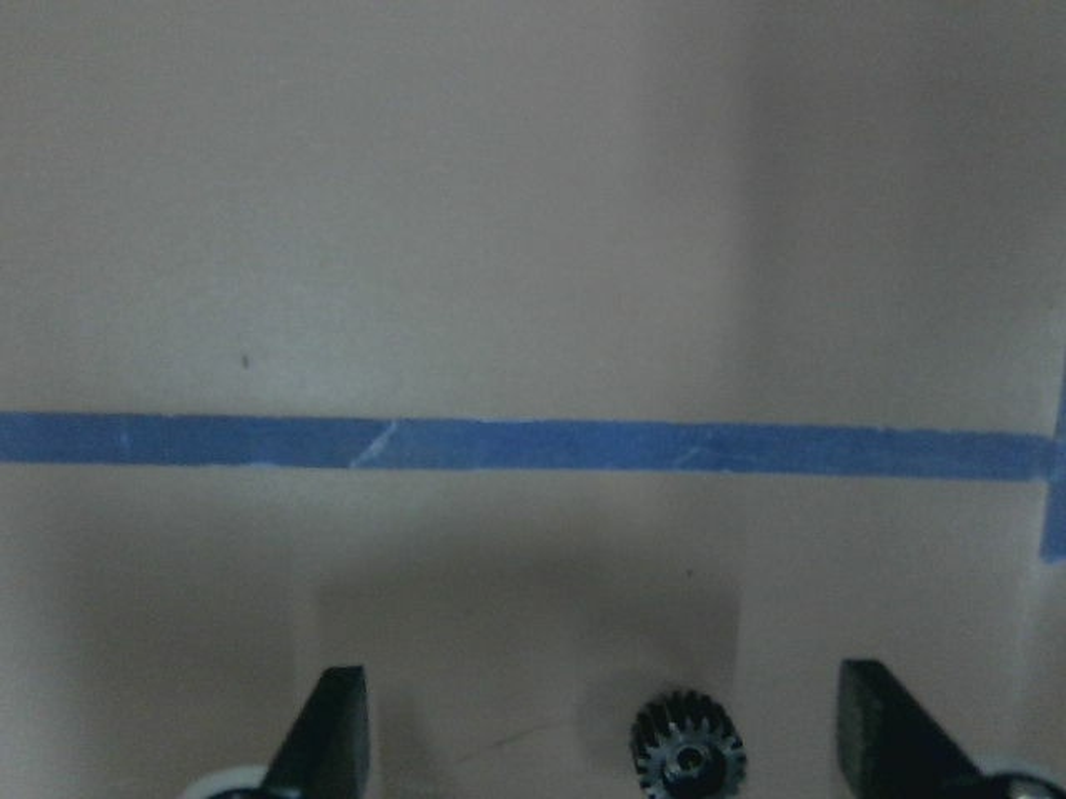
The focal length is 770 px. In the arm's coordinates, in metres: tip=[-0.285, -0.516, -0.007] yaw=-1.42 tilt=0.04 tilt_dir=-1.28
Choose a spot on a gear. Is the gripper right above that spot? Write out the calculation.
Gear: pixel (690, 756)
Where the gripper would land: (597, 679)
Gap right in the picture ≈ 0.018 m
Gap up in the picture ≈ -0.013 m
Picture right, in the arm's axes = (cos(yaw), sin(yaw)) = (cos(-1.42), sin(-1.42)) = (0.150, -0.989)
Picture up, in the arm's axes = (-sin(yaw), cos(yaw)) = (0.989, 0.150)
Move = gap right · picture right + gap up · picture up = 0.018 · (0.150, -0.989) + (-0.013) · (0.989, 0.150) = (-0.010, -0.020) m
New position = tip + move = (-0.285, -0.516) + (-0.010, -0.020) = (-0.295, -0.536) m
Length of the move = √((-0.010)² + (-0.020)²) = 0.022 m
Lined up (within 0.02 m)? 0.022 ≥ 0.02, so no
